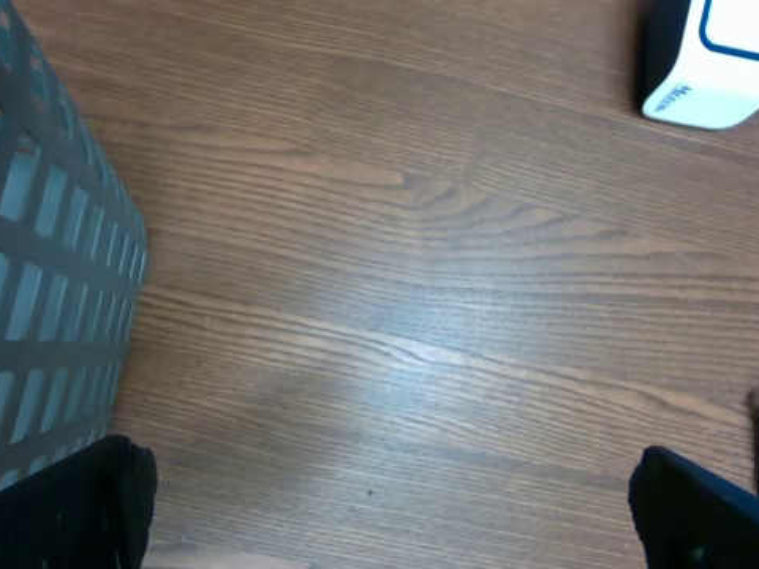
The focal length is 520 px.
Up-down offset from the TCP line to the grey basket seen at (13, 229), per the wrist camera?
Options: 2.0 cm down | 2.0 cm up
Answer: 2.0 cm up
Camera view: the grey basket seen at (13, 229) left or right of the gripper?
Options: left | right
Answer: left
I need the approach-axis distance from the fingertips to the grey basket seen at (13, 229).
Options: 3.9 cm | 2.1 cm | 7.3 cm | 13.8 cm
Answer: 7.3 cm
